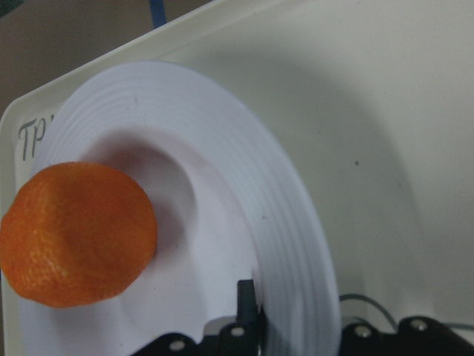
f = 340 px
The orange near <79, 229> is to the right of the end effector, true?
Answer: Nope
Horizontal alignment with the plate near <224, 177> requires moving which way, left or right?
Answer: Left
